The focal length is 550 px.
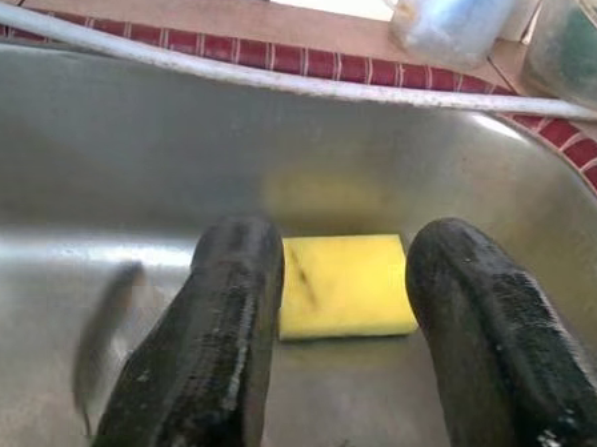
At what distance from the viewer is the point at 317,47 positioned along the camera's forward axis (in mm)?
313

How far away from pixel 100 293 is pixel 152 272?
35 mm

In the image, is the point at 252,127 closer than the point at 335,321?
Yes

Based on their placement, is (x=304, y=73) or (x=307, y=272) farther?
(x=307, y=272)

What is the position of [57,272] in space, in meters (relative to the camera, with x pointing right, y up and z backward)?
(-0.152, -0.030, -0.339)

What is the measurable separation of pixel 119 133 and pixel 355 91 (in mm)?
135

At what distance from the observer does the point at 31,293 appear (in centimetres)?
33.1

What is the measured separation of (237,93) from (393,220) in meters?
0.15

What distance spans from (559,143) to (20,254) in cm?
33.0

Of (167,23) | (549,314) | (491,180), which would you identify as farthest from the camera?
(491,180)

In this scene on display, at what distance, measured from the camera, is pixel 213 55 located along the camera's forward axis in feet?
0.94

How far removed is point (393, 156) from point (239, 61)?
0.11m

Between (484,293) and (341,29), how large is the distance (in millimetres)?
298

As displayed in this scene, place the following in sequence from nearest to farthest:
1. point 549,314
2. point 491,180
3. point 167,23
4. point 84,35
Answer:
1. point 549,314
2. point 84,35
3. point 167,23
4. point 491,180

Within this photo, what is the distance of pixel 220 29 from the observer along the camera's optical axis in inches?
11.94

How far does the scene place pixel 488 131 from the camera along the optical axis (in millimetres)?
317

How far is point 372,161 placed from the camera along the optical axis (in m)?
0.34

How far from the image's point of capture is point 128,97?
0.940 ft

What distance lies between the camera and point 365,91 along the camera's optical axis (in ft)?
0.97

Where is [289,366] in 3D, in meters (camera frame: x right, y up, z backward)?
(-0.006, -0.090, -0.341)

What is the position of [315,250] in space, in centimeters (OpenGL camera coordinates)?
(1.1, -1.8, -36.3)

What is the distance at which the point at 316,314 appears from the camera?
0.34m
